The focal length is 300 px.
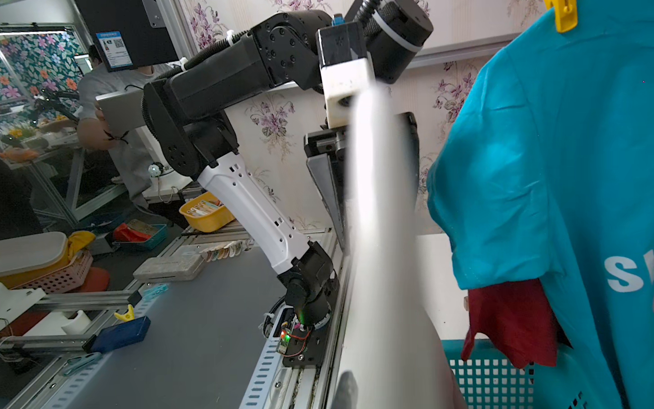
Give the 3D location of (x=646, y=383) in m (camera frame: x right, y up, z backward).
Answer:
(0.316, -0.165, -0.256)

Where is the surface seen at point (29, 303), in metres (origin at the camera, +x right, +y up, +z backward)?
(-0.714, -0.228, -0.820)

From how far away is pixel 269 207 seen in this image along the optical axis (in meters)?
0.51

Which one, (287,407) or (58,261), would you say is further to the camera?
(58,261)

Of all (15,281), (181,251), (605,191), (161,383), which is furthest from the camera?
(15,281)

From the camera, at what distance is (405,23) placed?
0.27m

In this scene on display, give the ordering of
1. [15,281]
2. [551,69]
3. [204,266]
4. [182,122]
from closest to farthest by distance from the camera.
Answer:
[551,69] < [182,122] < [204,266] < [15,281]

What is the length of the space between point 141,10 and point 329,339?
0.79 meters

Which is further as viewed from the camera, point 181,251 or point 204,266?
point 181,251

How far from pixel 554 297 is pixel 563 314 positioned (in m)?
0.02

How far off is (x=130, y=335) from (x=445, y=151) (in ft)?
2.32

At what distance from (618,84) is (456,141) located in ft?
0.41

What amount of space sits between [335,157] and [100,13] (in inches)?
30.31

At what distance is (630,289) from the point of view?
24.5 centimetres

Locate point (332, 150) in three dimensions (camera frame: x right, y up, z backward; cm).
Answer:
(0.7, 4.4, -27.3)

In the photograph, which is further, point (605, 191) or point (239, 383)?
point (239, 383)

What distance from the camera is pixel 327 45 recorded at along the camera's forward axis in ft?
0.67

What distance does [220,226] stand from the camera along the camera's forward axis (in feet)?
3.30

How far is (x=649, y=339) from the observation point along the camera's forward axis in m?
0.25

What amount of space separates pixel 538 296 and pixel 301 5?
0.65 m

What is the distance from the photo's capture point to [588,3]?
0.20 meters

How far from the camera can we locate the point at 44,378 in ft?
2.11

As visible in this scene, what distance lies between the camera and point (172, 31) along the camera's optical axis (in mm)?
699
